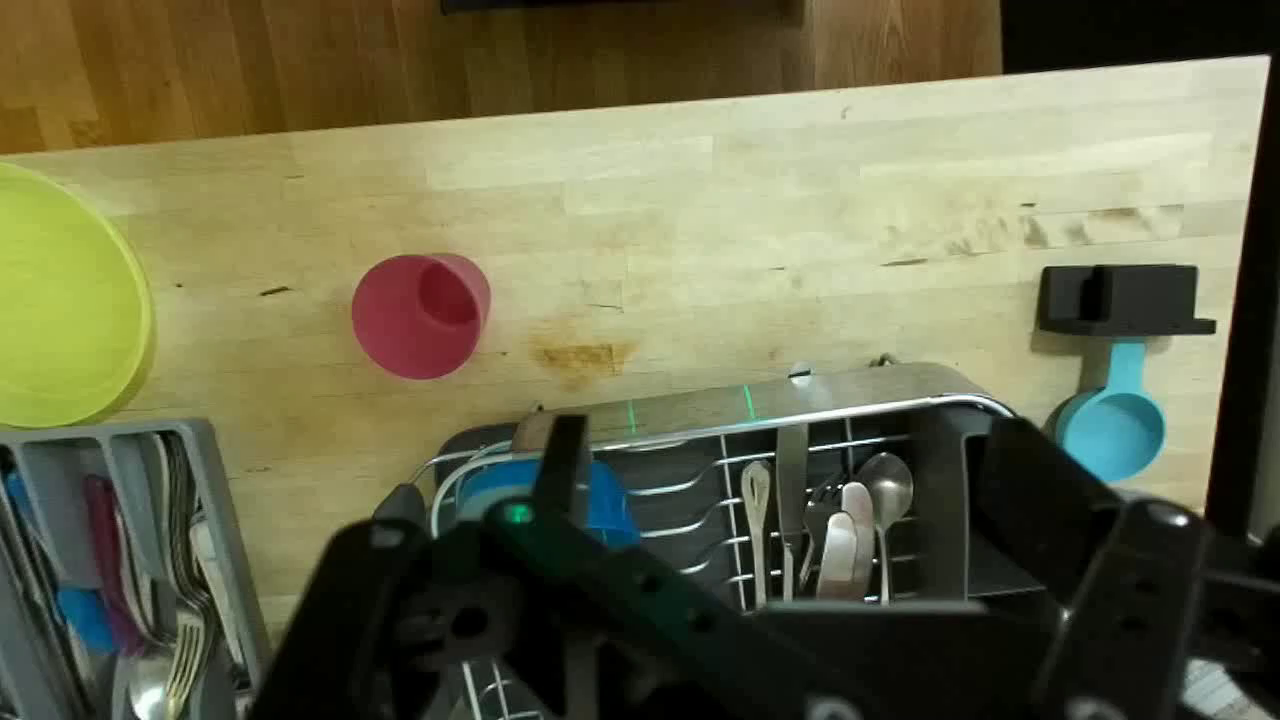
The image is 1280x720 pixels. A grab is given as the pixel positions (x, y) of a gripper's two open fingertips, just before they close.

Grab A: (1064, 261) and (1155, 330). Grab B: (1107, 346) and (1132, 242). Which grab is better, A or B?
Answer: B

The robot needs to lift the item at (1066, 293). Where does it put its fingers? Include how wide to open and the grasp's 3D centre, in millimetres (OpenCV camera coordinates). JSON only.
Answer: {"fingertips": [[1112, 341], [1127, 248]], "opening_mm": 66, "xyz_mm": [331, -47, 512]}

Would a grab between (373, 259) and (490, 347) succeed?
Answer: Yes

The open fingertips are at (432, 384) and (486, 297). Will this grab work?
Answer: No

